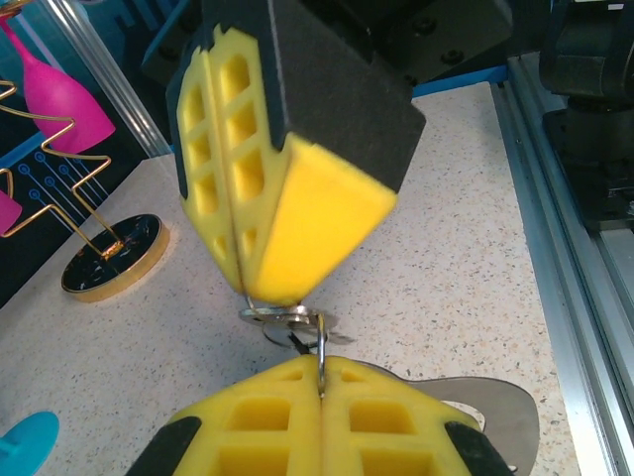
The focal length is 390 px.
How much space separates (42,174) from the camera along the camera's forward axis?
0.66m

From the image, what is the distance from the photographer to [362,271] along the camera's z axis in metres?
0.38

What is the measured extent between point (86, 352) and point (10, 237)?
31.0 cm

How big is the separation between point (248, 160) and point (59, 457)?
38.6 centimetres

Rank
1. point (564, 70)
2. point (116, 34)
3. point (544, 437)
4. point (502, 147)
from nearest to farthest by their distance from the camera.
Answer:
point (544, 437), point (564, 70), point (502, 147), point (116, 34)

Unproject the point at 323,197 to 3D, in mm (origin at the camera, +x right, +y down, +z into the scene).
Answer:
(1, -8, 82)

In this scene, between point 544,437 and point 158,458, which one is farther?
point 544,437

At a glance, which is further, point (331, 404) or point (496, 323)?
point (496, 323)

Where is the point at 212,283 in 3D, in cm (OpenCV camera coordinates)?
(-12.0, 5.2, 44.4)

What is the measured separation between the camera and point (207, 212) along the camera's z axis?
3.98 inches

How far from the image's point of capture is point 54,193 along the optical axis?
2.199ft

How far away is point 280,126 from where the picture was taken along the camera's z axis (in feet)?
0.25

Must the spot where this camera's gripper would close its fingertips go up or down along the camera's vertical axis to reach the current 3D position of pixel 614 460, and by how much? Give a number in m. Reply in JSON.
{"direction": "down", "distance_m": 0.088}

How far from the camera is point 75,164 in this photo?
28.01 inches

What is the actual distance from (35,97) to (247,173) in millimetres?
518

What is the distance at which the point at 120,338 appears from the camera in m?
0.42

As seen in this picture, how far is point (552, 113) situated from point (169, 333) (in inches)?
19.65

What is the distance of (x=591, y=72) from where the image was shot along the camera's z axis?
29.4 centimetres

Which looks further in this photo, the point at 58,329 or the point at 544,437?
the point at 58,329

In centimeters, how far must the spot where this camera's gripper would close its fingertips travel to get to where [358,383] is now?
1.9

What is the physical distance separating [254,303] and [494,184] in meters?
0.38

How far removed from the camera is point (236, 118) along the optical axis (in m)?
0.09

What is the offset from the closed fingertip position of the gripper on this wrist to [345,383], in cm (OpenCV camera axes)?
(0.4, -0.5, -1.7)

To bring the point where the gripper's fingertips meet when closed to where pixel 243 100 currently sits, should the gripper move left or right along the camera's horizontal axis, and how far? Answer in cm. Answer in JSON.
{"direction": "left", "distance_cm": 1.8}

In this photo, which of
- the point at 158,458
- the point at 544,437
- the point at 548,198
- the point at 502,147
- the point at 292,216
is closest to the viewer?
the point at 158,458

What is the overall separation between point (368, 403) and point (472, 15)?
9.9 cm

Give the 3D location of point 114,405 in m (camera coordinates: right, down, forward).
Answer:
(-0.190, 0.157, 0.358)
